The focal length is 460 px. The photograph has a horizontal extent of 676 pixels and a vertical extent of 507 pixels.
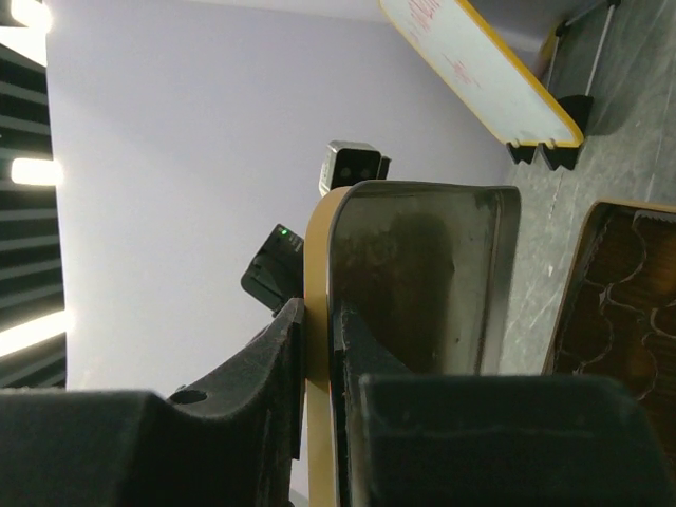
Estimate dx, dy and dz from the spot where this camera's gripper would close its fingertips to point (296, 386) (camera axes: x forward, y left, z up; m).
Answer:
(-0.031, 0.006, -0.016)

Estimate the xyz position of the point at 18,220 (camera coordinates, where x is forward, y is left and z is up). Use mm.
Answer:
(2576, 1801, 188)

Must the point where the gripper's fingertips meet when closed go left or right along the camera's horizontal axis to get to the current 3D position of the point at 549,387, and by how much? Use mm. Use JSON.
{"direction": "right", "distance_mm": 20}

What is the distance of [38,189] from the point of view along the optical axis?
2659mm

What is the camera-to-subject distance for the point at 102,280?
949mm

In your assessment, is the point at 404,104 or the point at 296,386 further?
the point at 404,104

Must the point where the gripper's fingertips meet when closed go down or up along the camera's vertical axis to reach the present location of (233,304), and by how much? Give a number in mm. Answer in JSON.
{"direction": "down", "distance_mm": 81}

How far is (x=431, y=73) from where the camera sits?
0.746 m

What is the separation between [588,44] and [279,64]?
1.611 feet

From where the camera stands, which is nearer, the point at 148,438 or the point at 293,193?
the point at 148,438

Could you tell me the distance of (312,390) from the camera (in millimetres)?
132

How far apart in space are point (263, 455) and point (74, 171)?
1004mm

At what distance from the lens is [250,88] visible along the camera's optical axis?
0.798m

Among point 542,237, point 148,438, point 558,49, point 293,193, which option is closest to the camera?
point 148,438

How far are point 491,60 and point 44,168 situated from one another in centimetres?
286.9

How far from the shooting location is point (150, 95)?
2.735 feet

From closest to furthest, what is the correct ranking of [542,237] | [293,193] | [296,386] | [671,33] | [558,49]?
[296,386] → [671,33] → [542,237] → [558,49] → [293,193]

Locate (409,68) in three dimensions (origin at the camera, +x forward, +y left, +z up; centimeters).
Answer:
(75.0, -11.8, 30.5)

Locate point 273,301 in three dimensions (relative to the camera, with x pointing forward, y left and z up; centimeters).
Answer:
(43.4, 6.1, -4.5)

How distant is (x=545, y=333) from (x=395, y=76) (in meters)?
0.498

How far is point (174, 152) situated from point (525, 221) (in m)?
0.620

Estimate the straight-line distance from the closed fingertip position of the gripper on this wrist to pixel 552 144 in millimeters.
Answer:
391

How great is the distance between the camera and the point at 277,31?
2.530 feet

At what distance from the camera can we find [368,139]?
78.3 centimetres

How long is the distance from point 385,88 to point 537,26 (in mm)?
248

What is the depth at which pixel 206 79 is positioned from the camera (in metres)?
0.809
